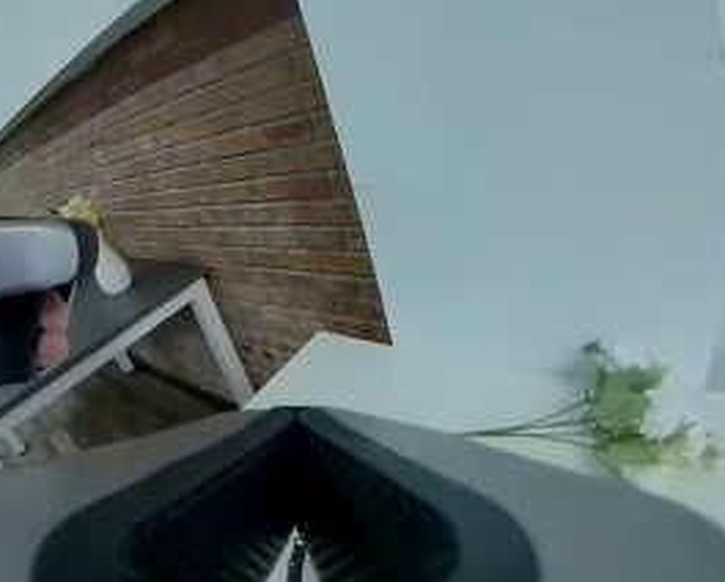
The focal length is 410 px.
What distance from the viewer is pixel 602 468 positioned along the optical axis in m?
0.383

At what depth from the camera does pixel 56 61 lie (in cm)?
79.7

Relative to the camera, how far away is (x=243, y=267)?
1066 mm

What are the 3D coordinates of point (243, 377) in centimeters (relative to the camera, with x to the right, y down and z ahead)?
(-40.1, 30.5, 138.9)

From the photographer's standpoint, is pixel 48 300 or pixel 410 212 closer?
pixel 48 300

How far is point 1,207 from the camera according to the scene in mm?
2374

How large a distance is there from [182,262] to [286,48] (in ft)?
2.652

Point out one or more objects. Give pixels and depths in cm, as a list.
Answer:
- sprig (619, 410): 37.4 cm

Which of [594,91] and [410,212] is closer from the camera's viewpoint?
[594,91]

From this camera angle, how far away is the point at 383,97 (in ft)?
1.383

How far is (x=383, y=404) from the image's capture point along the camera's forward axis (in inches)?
21.75

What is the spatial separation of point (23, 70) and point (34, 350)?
1.372m

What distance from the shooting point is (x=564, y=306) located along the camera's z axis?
455 millimetres

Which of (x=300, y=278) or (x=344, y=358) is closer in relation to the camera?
(x=344, y=358)

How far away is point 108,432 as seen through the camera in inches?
70.73

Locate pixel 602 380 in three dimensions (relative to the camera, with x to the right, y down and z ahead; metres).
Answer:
(0.251, 0.099, 0.419)

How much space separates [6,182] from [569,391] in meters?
3.011

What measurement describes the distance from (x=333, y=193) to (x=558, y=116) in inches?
19.52
